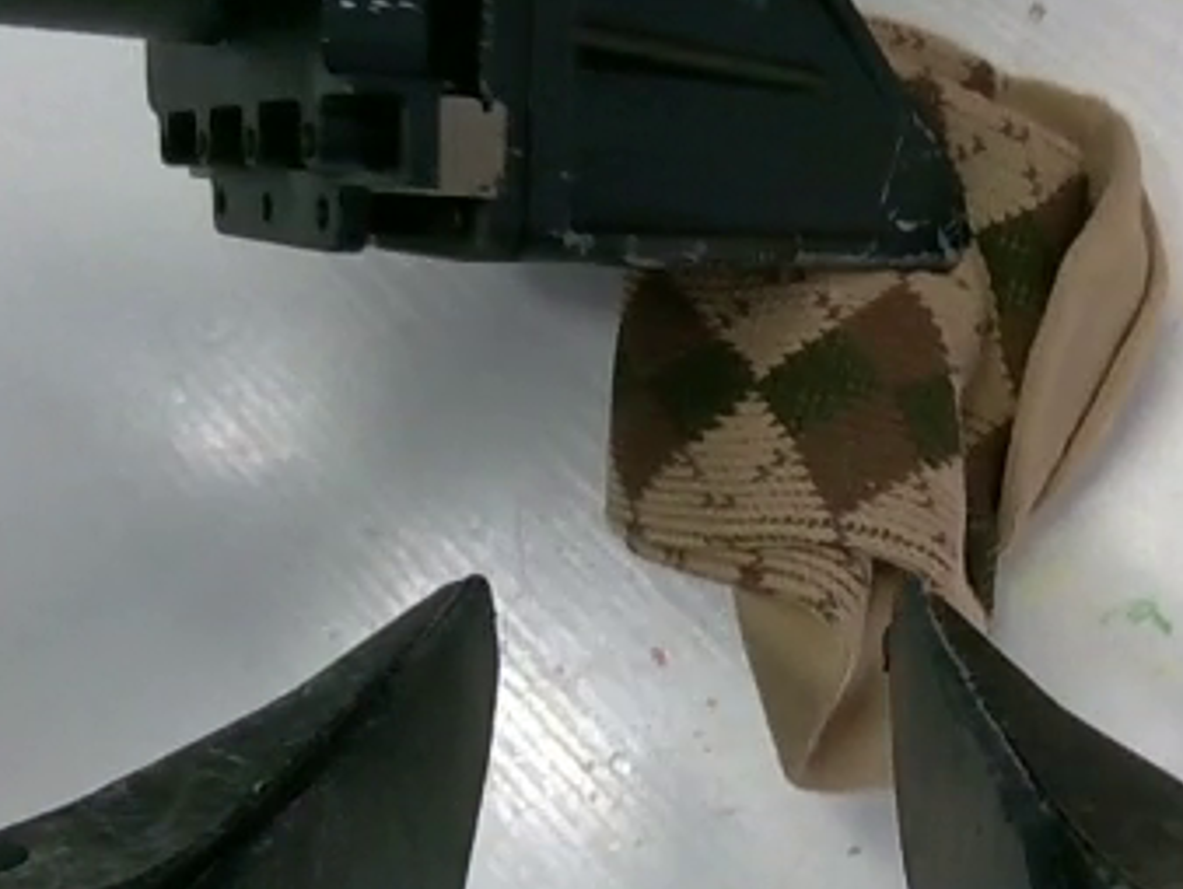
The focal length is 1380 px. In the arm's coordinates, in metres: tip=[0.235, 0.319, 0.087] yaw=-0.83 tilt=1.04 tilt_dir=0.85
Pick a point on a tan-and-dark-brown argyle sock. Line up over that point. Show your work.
Tan-and-dark-brown argyle sock: at (834, 439)
Spot straight below the gripper: (735, 629)
Offset right in the picture ≈ 0.013 m
Offset up in the picture ≈ 0.023 m
Picture right, in the arm's axes = (cos(yaw), sin(yaw)) = (cos(-0.83), sin(-0.83)) = (0.675, -0.738)
Picture up, in the arm's axes = (-sin(yaw), cos(yaw)) = (0.738, 0.675)
Move = offset right * picture right + offset up * picture up = 0.013 * (0.675, -0.738) + 0.023 * (0.738, 0.675) = (0.026, 0.006) m
New position = tip + move = (0.235, 0.319) + (0.026, 0.006) = (0.261, 0.325) m
Length of the move = sqrt(0.026^2 + 0.006^2) = 0.027 m
Lined up already (within 0.02 m)? 0.027 >= 0.02, so no
